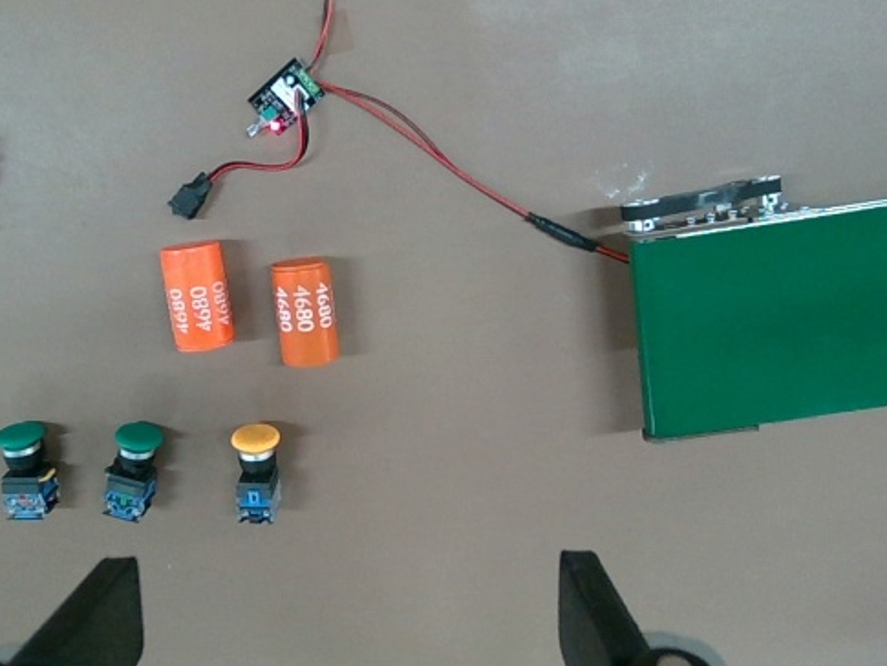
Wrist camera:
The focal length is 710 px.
Query: Suppose the image is rotated so its left edge becomes the top edge. Would the green-capped button at pixel (139, 440) be below or above the orange cylinder at pixel (302, 280)?
Result: Above
Query: Trimming a strip off just one side edge, which side, right or left, would you crop to cut out the orange cylinder at pixel (302, 280) but keep the green-capped button at pixel (139, 440)?
Result: Right
